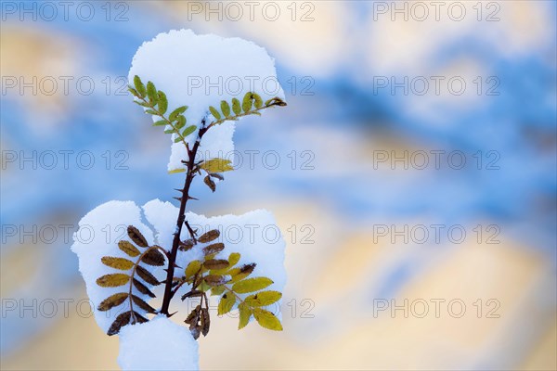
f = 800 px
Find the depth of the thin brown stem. 390 mm
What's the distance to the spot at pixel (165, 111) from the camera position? 407 mm
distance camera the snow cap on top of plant 411 mm
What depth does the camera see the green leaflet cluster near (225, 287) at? 420 mm
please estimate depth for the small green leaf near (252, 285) 417 mm
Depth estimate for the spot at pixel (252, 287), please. 417 mm
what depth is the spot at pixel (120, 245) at 404 mm
